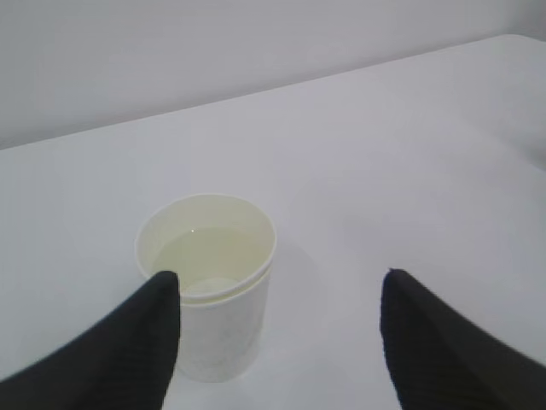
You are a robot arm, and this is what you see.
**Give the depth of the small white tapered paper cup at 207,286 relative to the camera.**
About 284mm

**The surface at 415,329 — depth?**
About 94mm

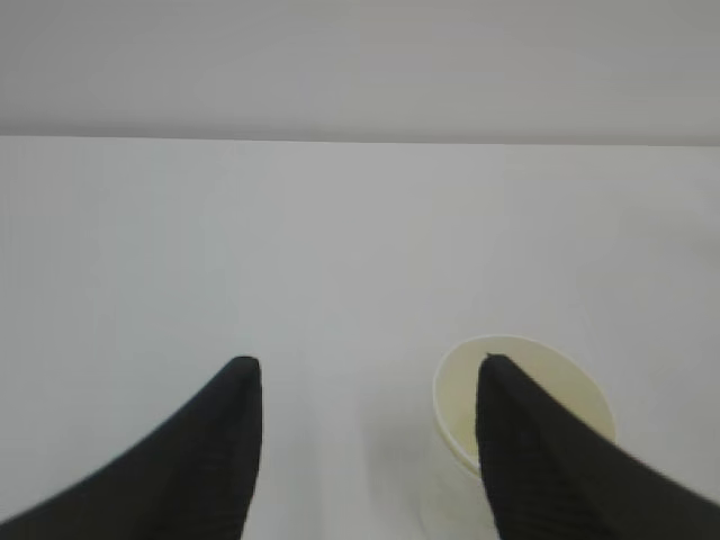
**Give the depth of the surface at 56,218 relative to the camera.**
About 425mm

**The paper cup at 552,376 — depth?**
About 242mm

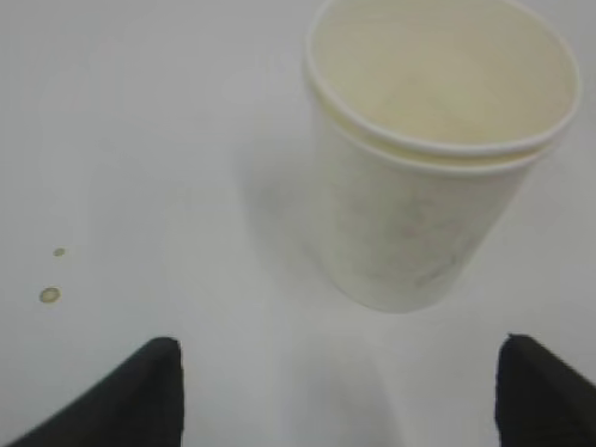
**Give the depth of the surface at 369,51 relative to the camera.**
About 184mm

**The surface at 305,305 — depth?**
About 202mm

